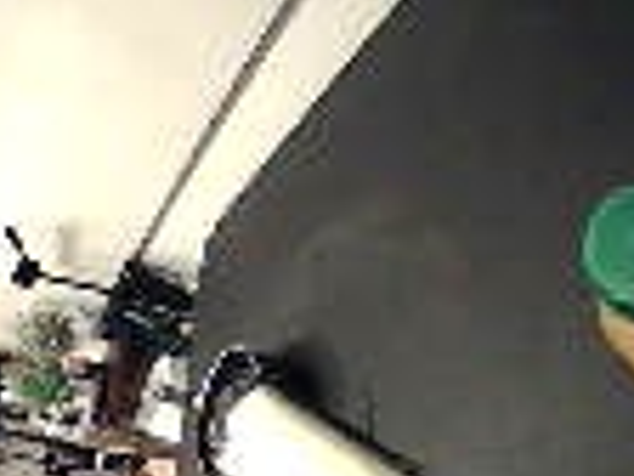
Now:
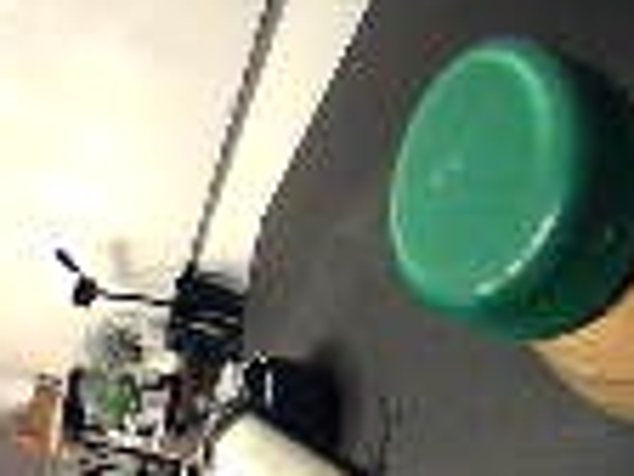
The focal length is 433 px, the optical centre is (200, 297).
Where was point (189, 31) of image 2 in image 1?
[191, 28]
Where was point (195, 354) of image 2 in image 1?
[127, 344]
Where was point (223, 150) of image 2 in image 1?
[195, 149]
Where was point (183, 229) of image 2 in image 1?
[137, 219]
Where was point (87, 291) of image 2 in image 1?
[28, 273]
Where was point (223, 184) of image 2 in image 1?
[188, 180]
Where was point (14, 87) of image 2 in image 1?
out of view
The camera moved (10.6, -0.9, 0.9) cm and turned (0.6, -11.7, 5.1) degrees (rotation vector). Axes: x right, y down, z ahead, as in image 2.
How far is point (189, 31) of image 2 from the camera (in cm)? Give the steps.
Match in image 1: (191, 28)
Lens distortion: too large to triangulate
Depth: about 70.3 cm
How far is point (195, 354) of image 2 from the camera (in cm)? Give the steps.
Match in image 1: (127, 344)
Lens distortion: small
Without the rotation = (127, 344) rotated by (-0.6, 11.7, -5.1) degrees = (221, 350)
Shift in x = 221 - 195 = 26 px
Pixels from centre = 221 - 200 = 21 px
Depth = (focal length * move right - pixels from centre * move ahead) / shift = (433 * 10.6 - 21 * 0.9) / 26 = (4589.8 - 18.9) / 26 = 4570.9 / 26 = 175.8 cm
